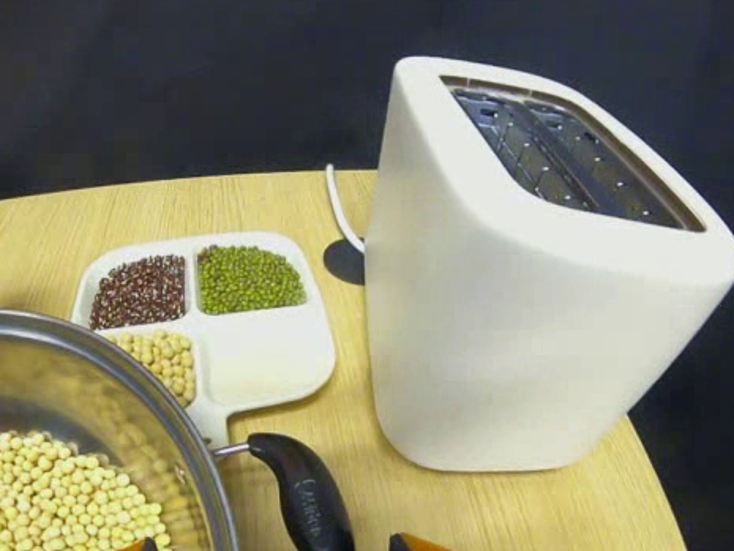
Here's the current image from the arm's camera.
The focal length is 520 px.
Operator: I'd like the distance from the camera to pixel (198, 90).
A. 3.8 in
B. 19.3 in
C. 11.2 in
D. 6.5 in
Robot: B
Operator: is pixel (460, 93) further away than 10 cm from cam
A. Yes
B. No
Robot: A
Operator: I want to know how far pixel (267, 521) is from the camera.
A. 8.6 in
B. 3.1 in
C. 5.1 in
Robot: A
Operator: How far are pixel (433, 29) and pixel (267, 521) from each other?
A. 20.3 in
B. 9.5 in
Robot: A
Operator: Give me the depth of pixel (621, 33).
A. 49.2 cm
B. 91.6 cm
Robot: A
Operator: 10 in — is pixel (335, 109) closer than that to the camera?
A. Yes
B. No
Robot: B
